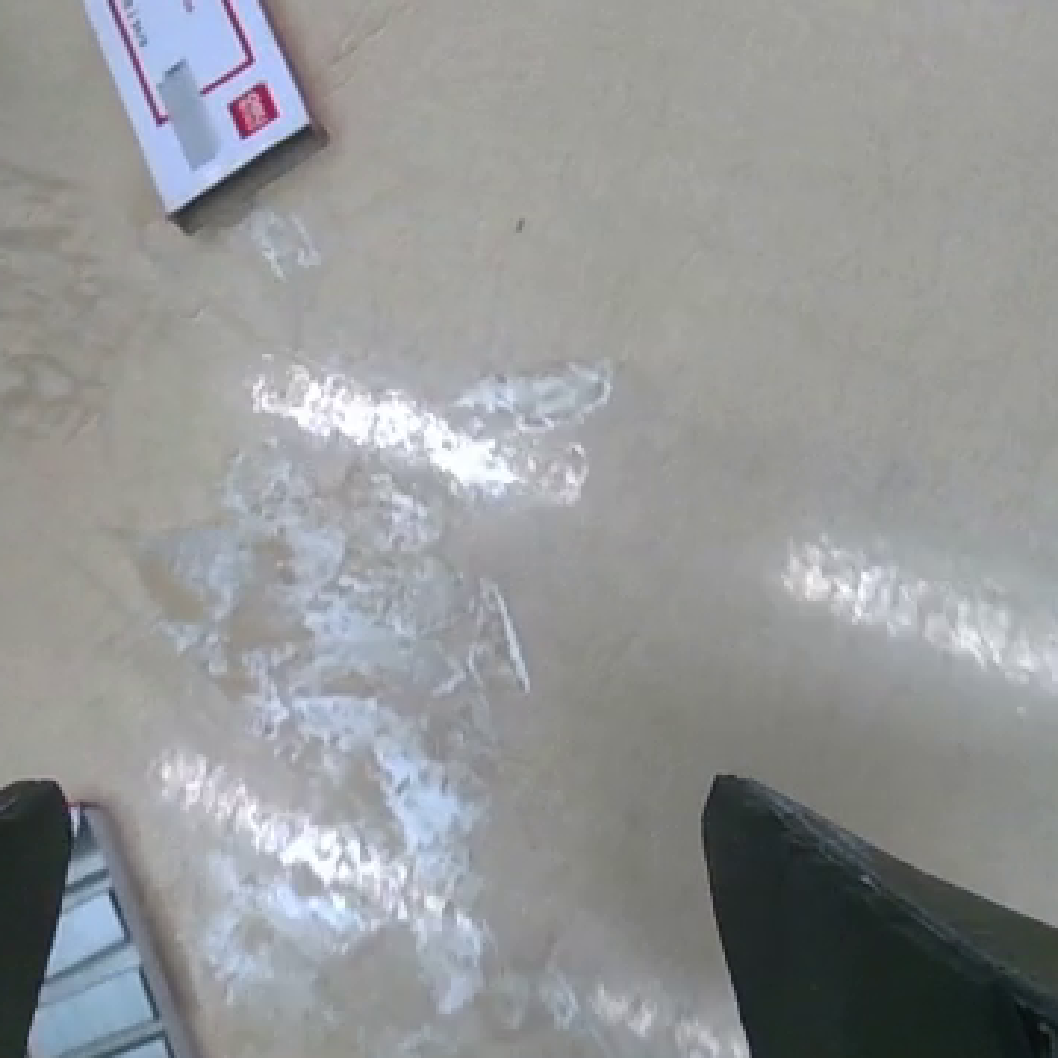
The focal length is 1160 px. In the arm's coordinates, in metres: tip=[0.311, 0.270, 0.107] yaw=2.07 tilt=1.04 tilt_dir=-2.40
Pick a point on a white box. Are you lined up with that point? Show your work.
White box: pixel (187, 42)
Going straight down, the gripper lands at: (557, 801)
Offset right in the picture: about -0.076 m
Offset up in the picture: about 0.169 m
Picture right, in the arm's axes = (cos(yaw), sin(yaw)) = (cos(2.07), sin(2.07)) = (-0.479, 0.878)
Picture up, in the arm's axes = (-sin(yaw), cos(yaw)) = (-0.878, -0.479)
Move = offset right * picture right + offset up * picture up = -0.076 * (-0.479, 0.878) + 0.169 * (-0.878, -0.479) = (-0.112, -0.148) m
New position = tip + move = (0.311, 0.270) + (-0.112, -0.148) = (0.199, 0.122) m
Distance to move = sqrt((-0.112)^2 + (-0.148)^2) = 0.186 m
Lined up (within 0.02 m)? 0.186 >= 0.02, so no
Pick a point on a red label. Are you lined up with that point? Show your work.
Red label: pixel (254, 110)
Going straight down, the gripper lands at: (557, 801)
Offset right in the picture: about -0.060 m
Offset up in the picture: about 0.150 m
Picture right, in the arm's axes = (cos(yaw), sin(yaw)) = (cos(2.07), sin(2.07)) = (-0.479, 0.878)
Picture up, in the arm's axes = (-sin(yaw), cos(yaw)) = (-0.878, -0.479)
Move = offset right * picture right + offset up * picture up = -0.060 * (-0.479, 0.878) + 0.150 * (-0.878, -0.479) = (-0.103, -0.125) m
New position = tip + move = (0.311, 0.270) + (-0.103, -0.125) = (0.208, 0.145) m
Distance to move = sqrt((-0.103)^2 + (-0.125)^2) = 0.162 m
Lined up (within 0.02 m)? 0.162 >= 0.02, so no
